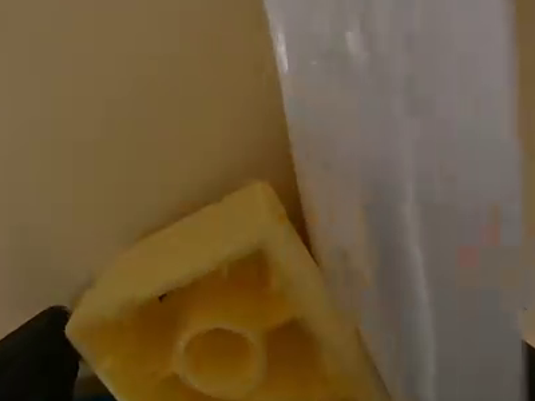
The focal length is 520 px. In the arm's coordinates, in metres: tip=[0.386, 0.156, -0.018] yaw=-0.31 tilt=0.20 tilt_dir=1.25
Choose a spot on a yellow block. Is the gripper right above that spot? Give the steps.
Yellow block: pixel (221, 385)
Going straight down, the gripper lands at: (257, 333)
Gap right in the image ≈ -0.006 m
Gap up in the image ≈ 0.008 m (as if seen from straight overhead; perspective puts the point's pixel below the landing spot)
Image right, in the arm's axes = (cos(yaw), sin(yaw)) = (cos(-0.31), sin(-0.31)) = (0.952, -0.305)
Image up, in the arm's axes = (-sin(yaw), cos(yaw)) = (0.305, 0.952)
Move = gap right × image right + gap up × image up = -0.006 × (0.952, -0.305) + 0.008 × (0.305, 0.952) = (-0.003, 0.009) m
Goal = tip + move = (0.386, 0.156) + (-0.003, 0.009) = (0.383, 0.165) m
Distance to move = √((-0.003)² + 0.009²) = 0.009 m
Lined up (within 0.02 m)? 0.009 < 0.02, so yes
